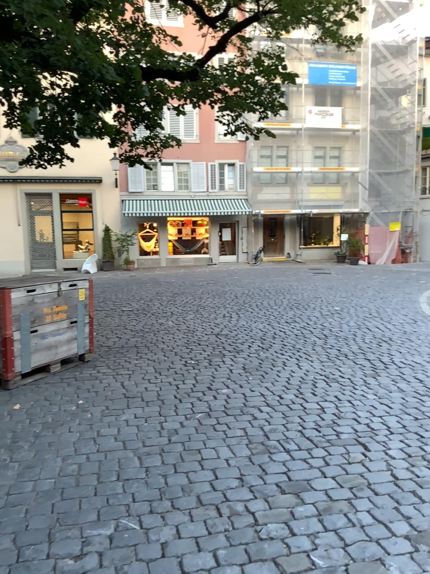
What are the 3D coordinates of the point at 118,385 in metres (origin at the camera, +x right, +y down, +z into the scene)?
(-0.90, 0.99, 4.48)

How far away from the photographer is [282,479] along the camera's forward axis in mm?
2754

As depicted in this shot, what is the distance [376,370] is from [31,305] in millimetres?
3546

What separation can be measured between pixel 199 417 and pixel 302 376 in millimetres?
1434

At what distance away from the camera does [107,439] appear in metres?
3.30

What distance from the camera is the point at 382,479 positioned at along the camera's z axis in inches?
108

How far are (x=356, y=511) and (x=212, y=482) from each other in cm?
79

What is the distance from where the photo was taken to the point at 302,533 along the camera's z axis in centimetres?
226

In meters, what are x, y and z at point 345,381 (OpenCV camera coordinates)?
(1.26, 0.97, 4.59)

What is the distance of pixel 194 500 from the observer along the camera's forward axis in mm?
2547

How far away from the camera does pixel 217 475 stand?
9.21ft

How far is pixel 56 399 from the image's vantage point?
410 cm

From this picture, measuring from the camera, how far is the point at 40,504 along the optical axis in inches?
99.3

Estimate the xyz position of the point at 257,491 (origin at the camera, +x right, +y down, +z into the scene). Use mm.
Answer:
(241, 1165, 2631)

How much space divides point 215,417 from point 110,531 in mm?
1528

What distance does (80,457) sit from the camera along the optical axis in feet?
9.97
